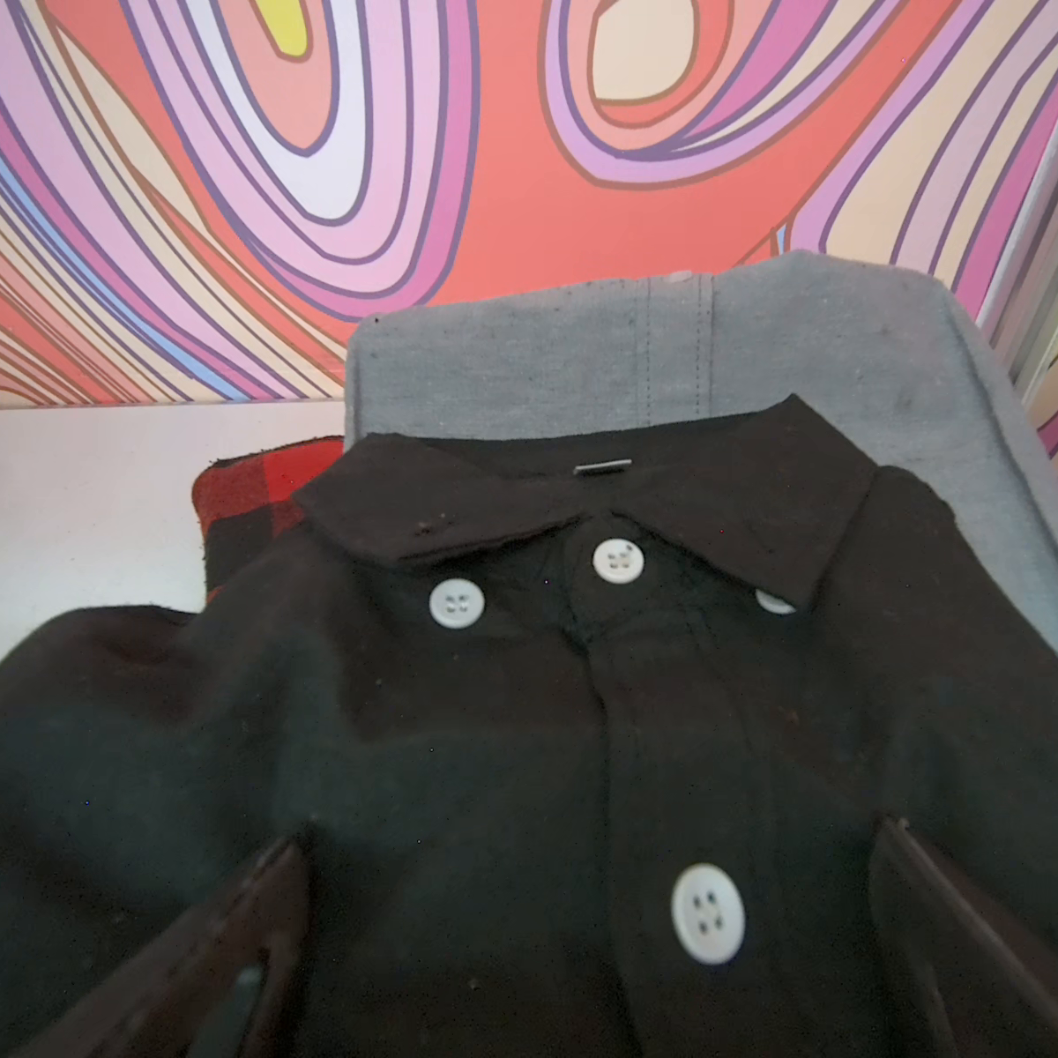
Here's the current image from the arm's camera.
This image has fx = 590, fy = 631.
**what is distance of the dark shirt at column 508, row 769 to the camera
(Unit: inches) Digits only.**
4.1

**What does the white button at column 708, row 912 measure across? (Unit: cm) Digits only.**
1.1

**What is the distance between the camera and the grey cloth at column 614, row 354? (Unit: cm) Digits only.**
23.0

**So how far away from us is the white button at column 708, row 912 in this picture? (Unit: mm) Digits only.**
92

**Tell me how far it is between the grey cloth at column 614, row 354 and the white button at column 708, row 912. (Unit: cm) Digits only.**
18.2

